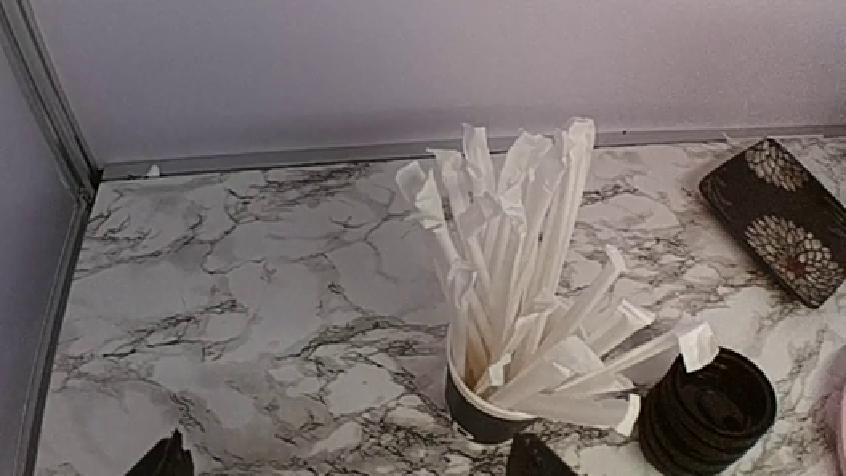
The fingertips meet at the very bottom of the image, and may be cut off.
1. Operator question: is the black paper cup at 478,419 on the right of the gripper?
Yes.
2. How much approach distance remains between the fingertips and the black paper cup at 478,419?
Around 15.4 centimetres to go.
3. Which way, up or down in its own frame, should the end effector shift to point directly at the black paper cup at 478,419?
Go down.
